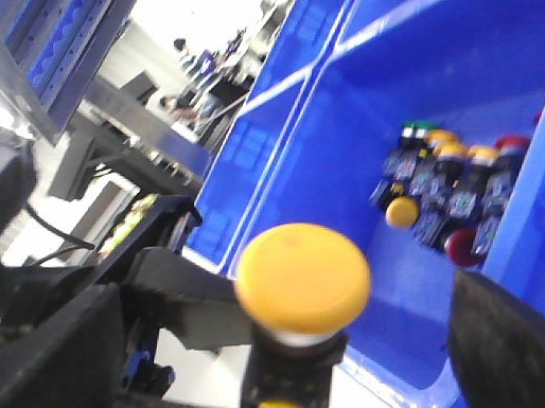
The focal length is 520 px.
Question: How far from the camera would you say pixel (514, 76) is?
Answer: Its depth is about 0.514 m.

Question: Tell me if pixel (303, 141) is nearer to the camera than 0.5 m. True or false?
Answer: False.

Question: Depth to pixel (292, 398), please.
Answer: Somewhere near 0.162 m.

